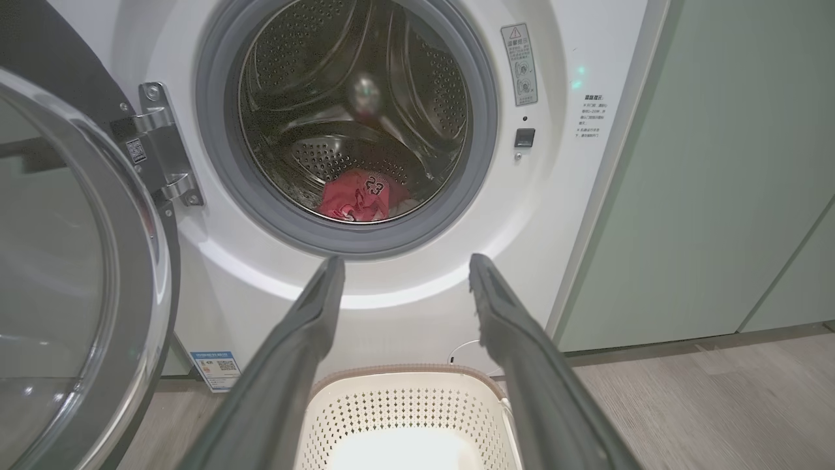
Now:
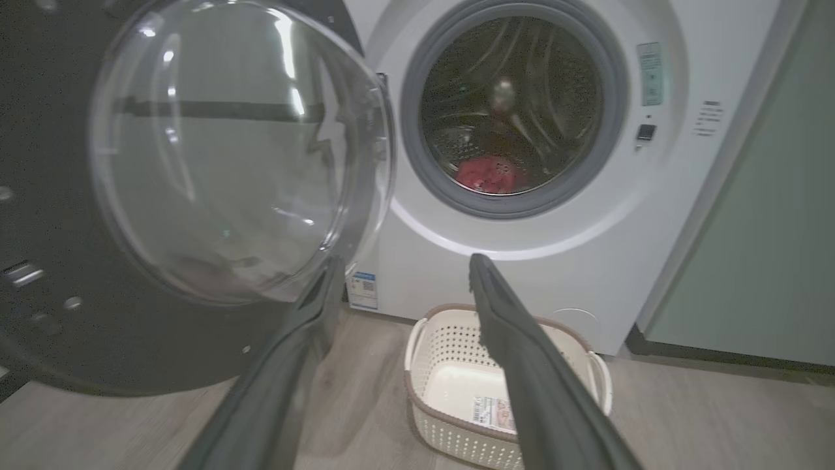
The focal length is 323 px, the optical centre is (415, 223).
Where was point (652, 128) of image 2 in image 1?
[531, 132]
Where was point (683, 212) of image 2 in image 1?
[575, 222]
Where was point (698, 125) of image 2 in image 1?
[581, 125]
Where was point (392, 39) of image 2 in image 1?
[156, 29]
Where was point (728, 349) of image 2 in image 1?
[631, 342]
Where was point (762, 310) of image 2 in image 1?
[657, 301]
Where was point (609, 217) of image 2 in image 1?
[500, 238]
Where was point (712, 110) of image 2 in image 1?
[595, 106]
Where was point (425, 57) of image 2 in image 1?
[217, 55]
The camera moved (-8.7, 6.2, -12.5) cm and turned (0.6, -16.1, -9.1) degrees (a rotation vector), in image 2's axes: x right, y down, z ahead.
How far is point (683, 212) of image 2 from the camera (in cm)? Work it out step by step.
Same point in image 1: (575, 222)
Lens distortion: small
Corrected for the turn = (575, 222) rotated by (-0.6, 16.1, 9.1) degrees = (707, 265)
Disparity in y = 265 - 212 = 53 px
Pixels from centre = 265 - 223 = 42 px
Depth = (focal length * move down - pixels from centre * move ahead) / disparity = (323 * 6.2 - 42 * (-12.5)) / 53 = (2002.6 - (-525)) / 53 = 2527.6 / 53 = 47.7 cm
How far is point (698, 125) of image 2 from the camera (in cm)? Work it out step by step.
Same point in image 1: (581, 125)
Lens distortion: too large to triangulate
Depth by eye: about 41.5 cm
